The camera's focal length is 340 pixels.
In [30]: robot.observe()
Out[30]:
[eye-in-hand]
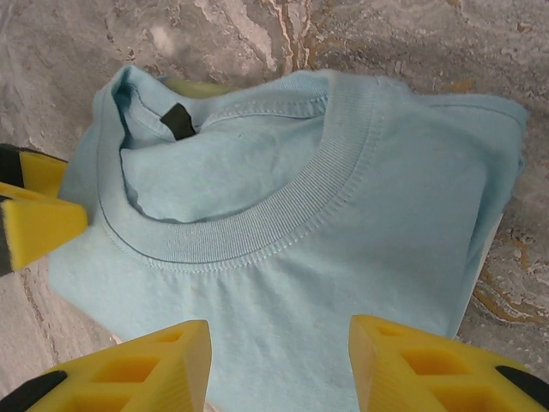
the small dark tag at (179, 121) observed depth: 162 millimeters.
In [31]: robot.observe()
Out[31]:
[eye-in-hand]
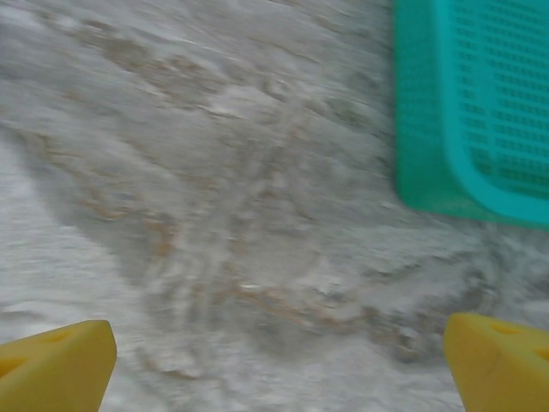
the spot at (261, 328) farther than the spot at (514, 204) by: 62 millimeters.
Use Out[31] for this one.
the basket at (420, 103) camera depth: 236 millimeters.
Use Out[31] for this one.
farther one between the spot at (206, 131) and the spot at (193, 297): The spot at (206, 131).
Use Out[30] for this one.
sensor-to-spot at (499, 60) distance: 134 millimeters.
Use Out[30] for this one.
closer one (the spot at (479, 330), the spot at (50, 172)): The spot at (479, 330).
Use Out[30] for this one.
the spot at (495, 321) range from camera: 132 millimeters.
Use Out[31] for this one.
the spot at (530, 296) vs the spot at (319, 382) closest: The spot at (319, 382).
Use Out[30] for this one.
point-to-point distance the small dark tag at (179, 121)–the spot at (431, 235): 122 millimeters.
